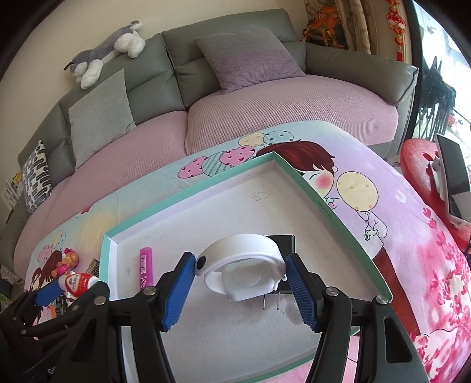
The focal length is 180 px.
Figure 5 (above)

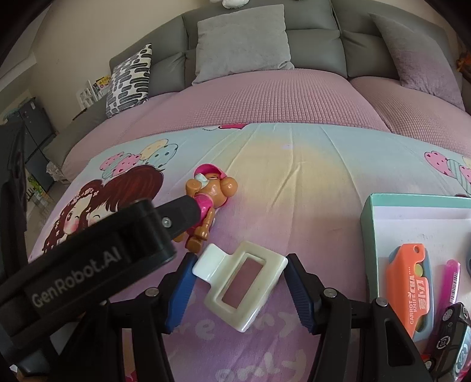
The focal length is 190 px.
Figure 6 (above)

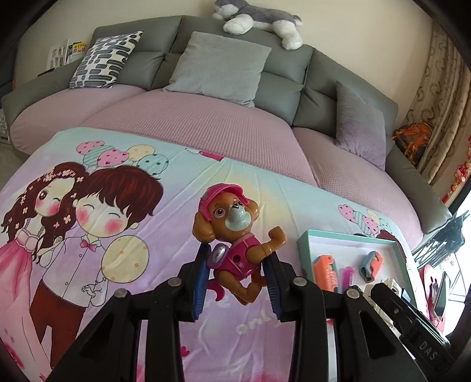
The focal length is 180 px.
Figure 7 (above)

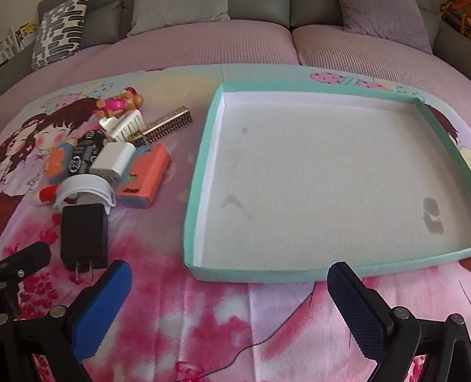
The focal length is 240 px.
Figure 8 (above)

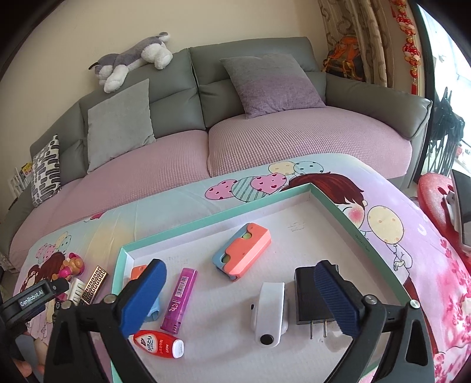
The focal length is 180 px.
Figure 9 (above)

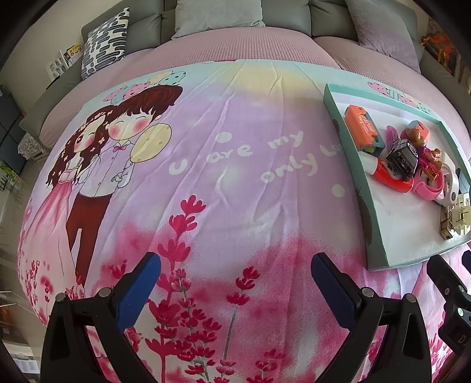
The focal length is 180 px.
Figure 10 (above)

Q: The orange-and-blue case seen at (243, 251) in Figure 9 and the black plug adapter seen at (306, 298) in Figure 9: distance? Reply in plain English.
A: 3.4 in or so.
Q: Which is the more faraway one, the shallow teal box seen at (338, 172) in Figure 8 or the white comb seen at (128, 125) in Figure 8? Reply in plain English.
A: It would be the white comb.
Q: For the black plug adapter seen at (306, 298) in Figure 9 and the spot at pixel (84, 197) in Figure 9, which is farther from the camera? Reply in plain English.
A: The spot at pixel (84, 197) in Figure 9, it's more distant.
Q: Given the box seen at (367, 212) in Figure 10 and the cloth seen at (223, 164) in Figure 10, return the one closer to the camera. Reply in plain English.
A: It's the box.
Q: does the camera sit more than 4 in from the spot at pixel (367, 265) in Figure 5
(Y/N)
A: Y
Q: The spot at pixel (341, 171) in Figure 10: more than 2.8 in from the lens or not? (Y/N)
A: Y
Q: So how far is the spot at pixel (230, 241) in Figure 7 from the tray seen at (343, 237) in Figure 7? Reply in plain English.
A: About 10.0 in.
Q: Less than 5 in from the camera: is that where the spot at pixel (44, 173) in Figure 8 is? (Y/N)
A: N
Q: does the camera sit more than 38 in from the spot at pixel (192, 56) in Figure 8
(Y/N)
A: N
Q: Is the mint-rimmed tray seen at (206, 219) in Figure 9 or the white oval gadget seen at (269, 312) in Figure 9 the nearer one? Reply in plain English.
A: The white oval gadget is in front.
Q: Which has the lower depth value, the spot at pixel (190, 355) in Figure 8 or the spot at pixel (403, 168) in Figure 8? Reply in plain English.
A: Going with the spot at pixel (190, 355) in Figure 8.
